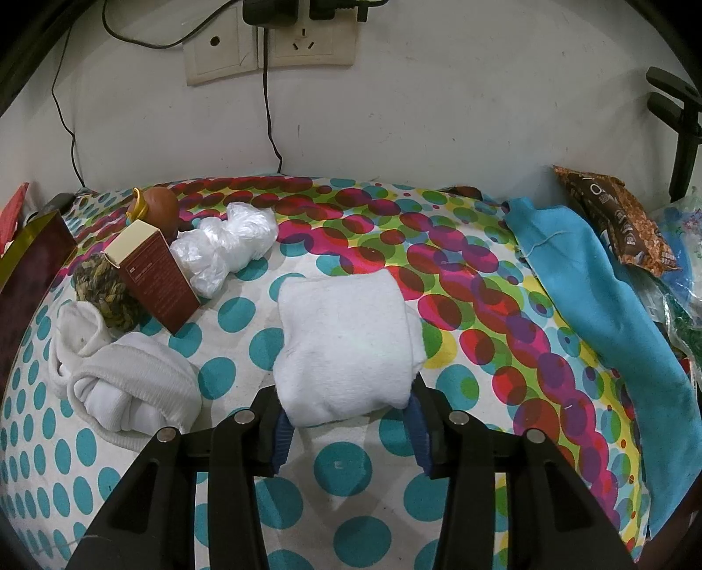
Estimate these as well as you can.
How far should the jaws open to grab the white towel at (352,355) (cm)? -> approximately 5.4 centimeters
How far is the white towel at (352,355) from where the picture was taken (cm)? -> approximately 8.8 centimeters
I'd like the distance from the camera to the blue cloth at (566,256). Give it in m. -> approximately 0.152 meters
